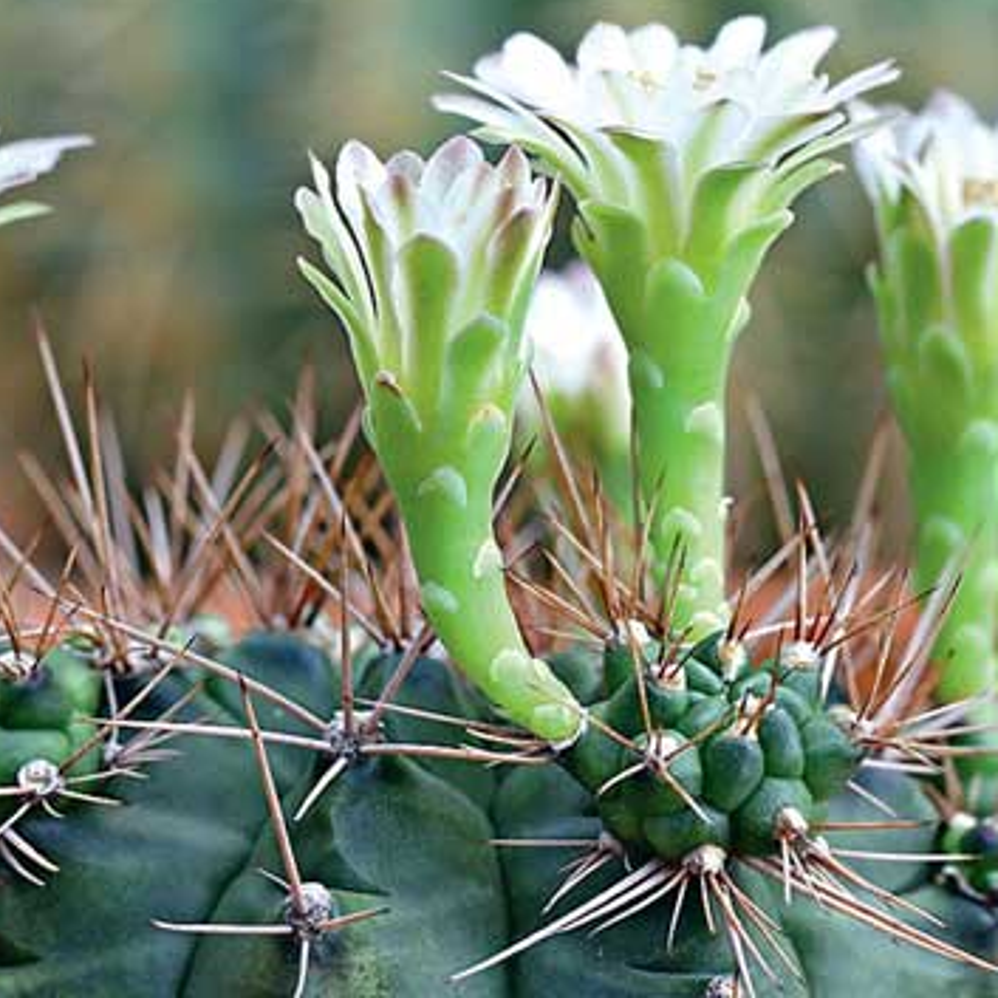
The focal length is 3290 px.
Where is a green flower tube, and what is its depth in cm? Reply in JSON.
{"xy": [674, 227], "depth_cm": 27.0}
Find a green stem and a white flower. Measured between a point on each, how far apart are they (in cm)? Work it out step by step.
Green stem: at (470, 566), depth ≈ 26.4 cm
White flower: at (662, 108), depth ≈ 26.7 cm
Gap across the image ≈ 4.0 cm
Depth gap = 26.7 - 26.4 = 0.3 cm
Total distance = sqrt(gap across the image^2 + depth gap^2) = sqrt(4.0^2 + 0.3^2) = 4.0 cm
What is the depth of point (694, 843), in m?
0.258
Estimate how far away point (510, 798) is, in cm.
27.7
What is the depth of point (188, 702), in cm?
28.4
